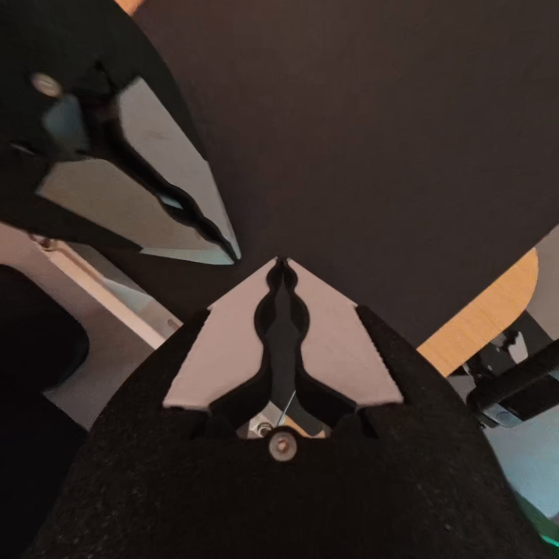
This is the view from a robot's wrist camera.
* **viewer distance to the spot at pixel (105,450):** 5.4 cm.
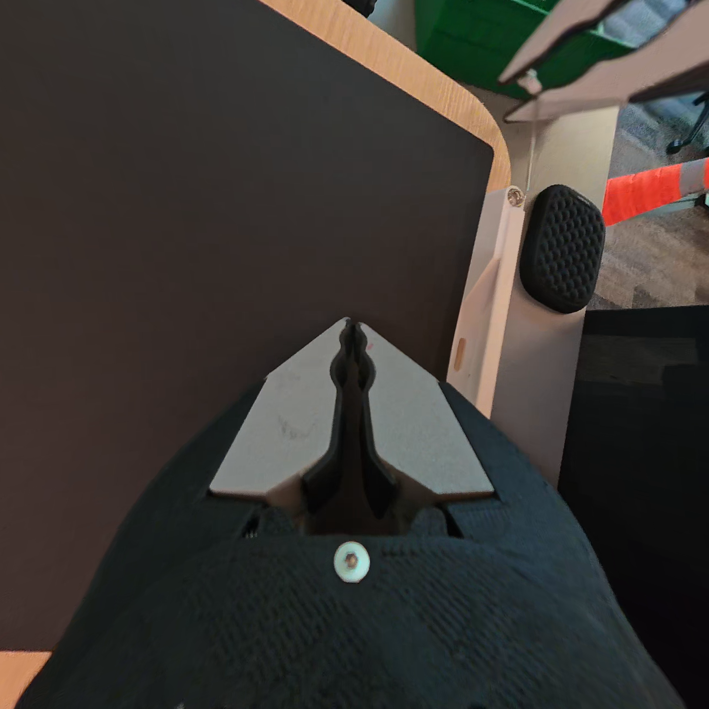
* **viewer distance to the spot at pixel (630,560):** 33.9 cm.
